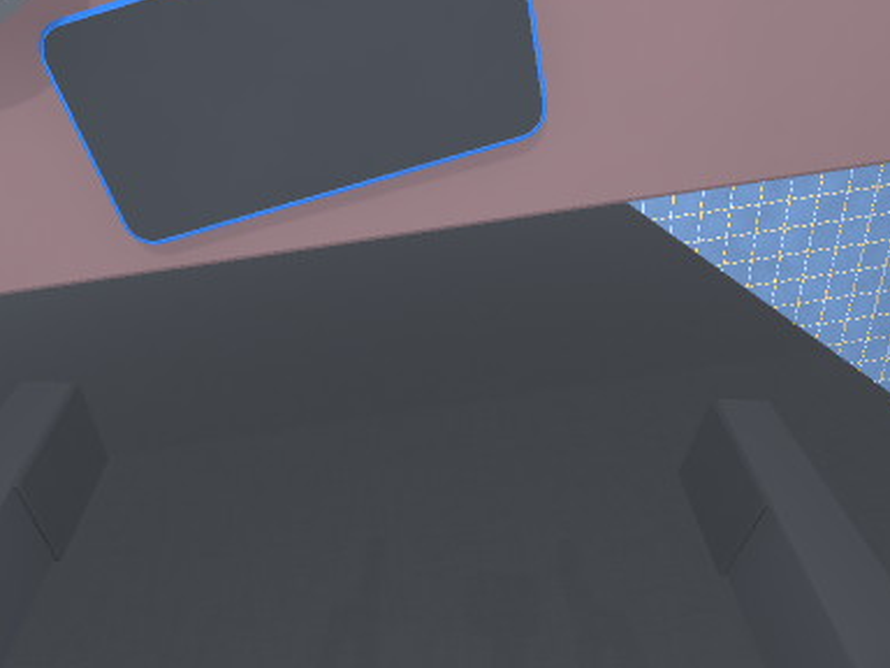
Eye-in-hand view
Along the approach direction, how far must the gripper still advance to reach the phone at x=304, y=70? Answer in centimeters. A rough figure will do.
The phone at x=304, y=70: 15 cm.
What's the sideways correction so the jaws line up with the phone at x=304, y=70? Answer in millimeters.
About 33 mm to the left, I think.
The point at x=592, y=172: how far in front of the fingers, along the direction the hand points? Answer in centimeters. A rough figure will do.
Something like 16 cm.
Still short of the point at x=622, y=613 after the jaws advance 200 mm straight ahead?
No.
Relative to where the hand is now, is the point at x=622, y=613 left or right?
Right, no doubt.
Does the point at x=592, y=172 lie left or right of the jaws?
My answer: right.
